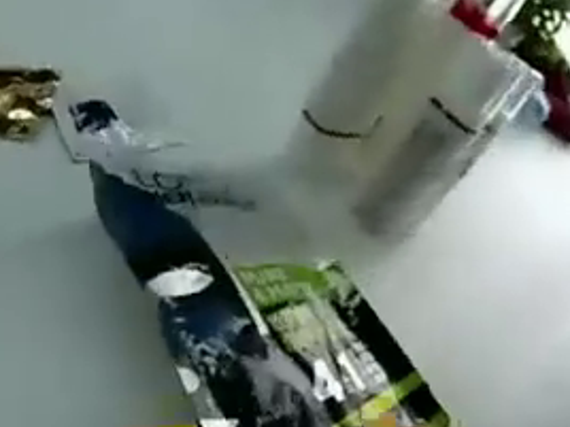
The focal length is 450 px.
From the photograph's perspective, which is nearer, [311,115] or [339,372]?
[339,372]

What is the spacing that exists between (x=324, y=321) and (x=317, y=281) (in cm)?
2.2

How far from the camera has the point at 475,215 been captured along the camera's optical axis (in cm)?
33.9

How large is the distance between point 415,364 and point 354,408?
0.052m

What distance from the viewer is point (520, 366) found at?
0.232 metres

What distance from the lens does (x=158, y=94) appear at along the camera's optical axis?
10.11 inches

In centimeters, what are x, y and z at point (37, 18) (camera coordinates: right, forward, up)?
(-17.3, 26.2, 14.1)

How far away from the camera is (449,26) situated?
22.2cm

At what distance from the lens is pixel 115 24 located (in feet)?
0.978

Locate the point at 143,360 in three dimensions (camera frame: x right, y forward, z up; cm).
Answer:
(-4.8, 14.2, -5.0)

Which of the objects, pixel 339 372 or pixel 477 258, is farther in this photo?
pixel 477 258

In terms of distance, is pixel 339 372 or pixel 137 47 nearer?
pixel 339 372

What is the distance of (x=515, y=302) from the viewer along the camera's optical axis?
278mm

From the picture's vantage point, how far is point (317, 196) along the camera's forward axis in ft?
0.835

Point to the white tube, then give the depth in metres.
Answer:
[379,56], 0.212 metres

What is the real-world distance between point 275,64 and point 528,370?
299mm

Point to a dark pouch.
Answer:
(258,364)

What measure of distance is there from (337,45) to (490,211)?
0.814 ft

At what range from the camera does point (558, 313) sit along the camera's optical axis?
0.301 metres

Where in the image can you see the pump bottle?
(449,130)
